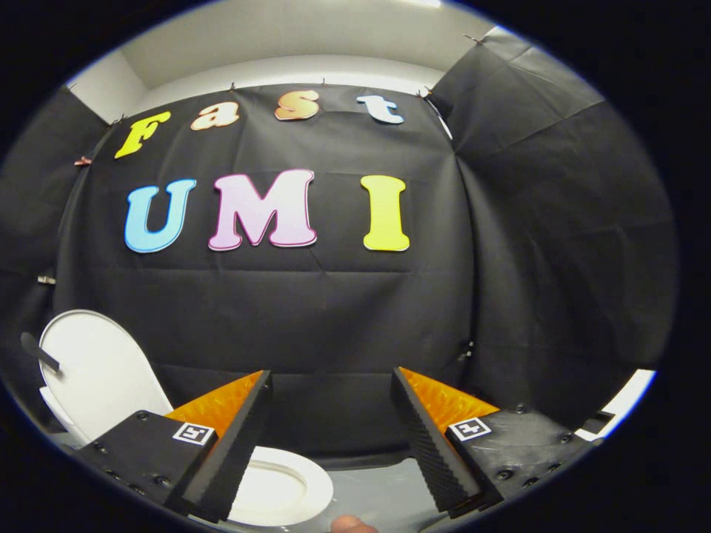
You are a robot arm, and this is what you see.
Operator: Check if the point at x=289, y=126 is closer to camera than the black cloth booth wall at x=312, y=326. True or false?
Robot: False.
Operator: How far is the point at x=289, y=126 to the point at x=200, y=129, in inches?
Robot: About 17.4 in.
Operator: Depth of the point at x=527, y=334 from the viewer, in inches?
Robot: About 25.3 in.
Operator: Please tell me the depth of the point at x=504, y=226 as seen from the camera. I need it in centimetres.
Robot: About 75.6 cm.
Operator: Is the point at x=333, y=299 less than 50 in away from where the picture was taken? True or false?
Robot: True.
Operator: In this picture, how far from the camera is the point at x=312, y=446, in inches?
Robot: About 24.9 in.
